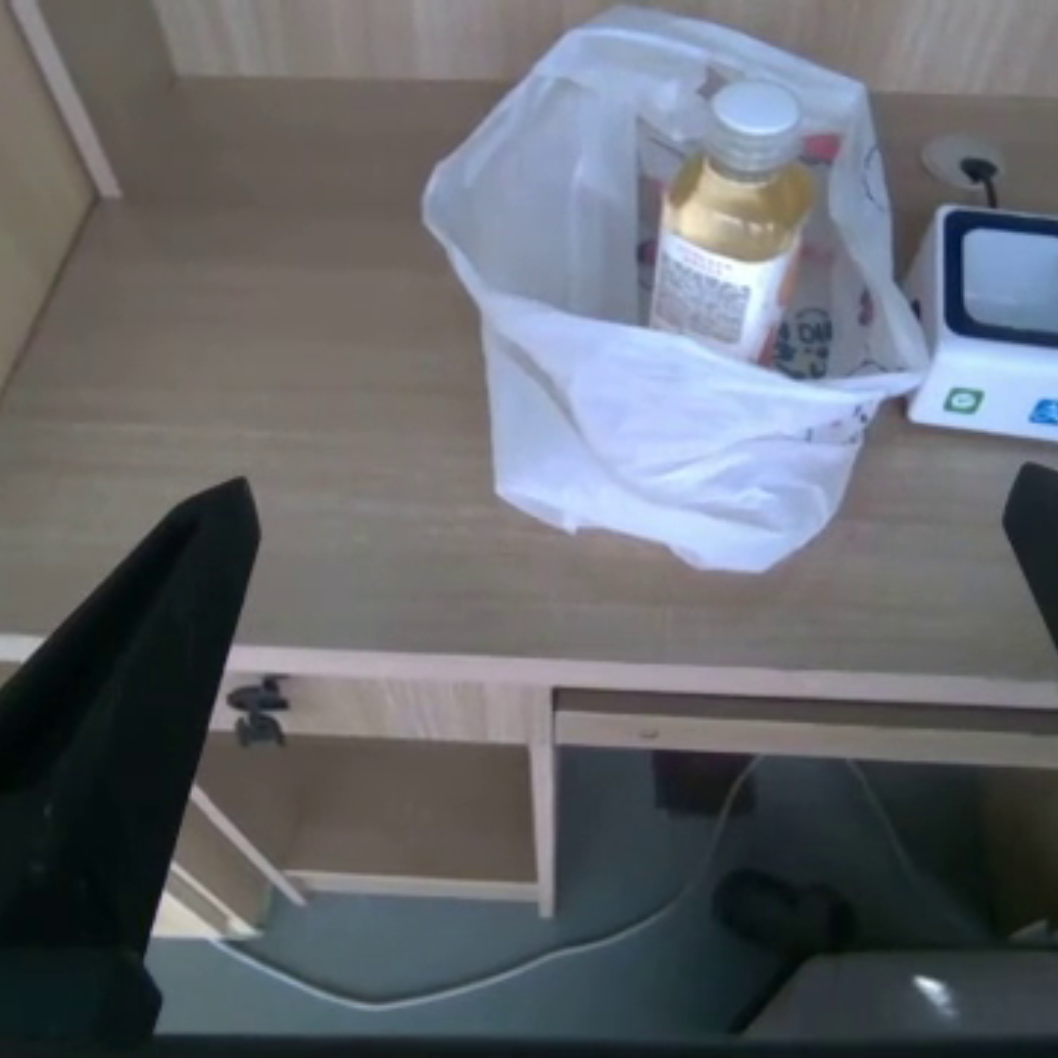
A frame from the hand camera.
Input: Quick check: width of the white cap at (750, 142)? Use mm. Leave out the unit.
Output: 34
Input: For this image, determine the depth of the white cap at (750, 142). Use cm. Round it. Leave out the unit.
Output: 39
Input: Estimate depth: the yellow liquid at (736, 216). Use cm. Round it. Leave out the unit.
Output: 41
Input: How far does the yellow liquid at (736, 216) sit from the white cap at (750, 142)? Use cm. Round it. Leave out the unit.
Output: 3
